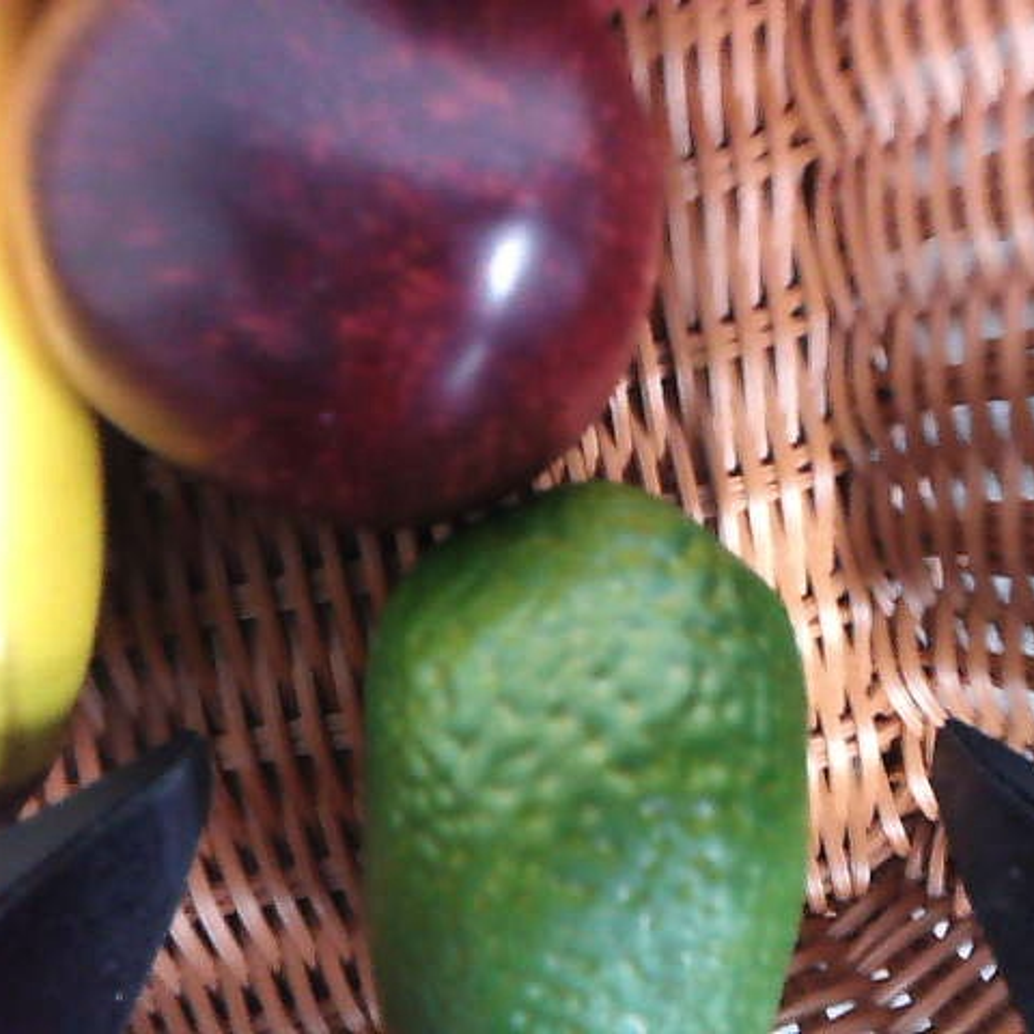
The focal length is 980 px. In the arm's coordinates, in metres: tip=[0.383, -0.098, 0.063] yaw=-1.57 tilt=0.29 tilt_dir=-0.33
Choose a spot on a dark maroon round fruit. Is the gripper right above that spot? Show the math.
Dark maroon round fruit: pixel (334, 238)
Going straight down, the gripper lands at: (584, 753)
Error right in the picture ≈ -0.025 m
Error up in the picture ≈ 0.057 m
Picture right, in the arm's axes = (cos(yaw), sin(yaw)) = (cos(-1.57), sin(-1.57)) = (0.001, -1.000)
Picture up, in the arm's axes = (-sin(yaw), cos(yaw)) = (1.000, 0.001)
Move = error right * picture right + error up * picture up = -0.025 * (0.001, -1.000) + 0.057 * (1.000, 0.001) = (0.057, 0.025) m
New position = tip + move = (0.383, -0.098) + (0.057, 0.025) = (0.440, -0.073) m
Length of the move = sqrt(0.057^2 + 0.025^2) = 0.062 m
Lined up (within 0.02 m)? 0.062 >= 0.02, so no
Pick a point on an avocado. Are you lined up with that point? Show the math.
Avocado: pixel (593, 776)
Going straight down, the gripper lands at: (584, 753)
Error right in the picture ≈ -0.002 m
Error up in the picture ≈ 0.007 m, after correcting for the viewing angle (in raw pixels, the point is below the landing spot)
Picture right, in the arm's axes = (cos(yaw), sin(yaw)) = (cos(-1.57), sin(-1.57)) = (0.001, -1.000)
Picture up, in the arm's axes = (-sin(yaw), cos(yaw)) = (1.000, 0.001)
Move = error right * picture right + error up * picture up = -0.002 * (0.001, -1.000) + 0.007 * (1.000, 0.001) = (0.007, 0.002) m
New position = tip + move = (0.383, -0.098) + (0.007, 0.002) = (0.390, -0.096) m
Length of the move = sqrt(0.007^2 + 0.002^2) = 0.007 m
Lined up (within 0.02 m)? 0.007 < 0.02, so yes
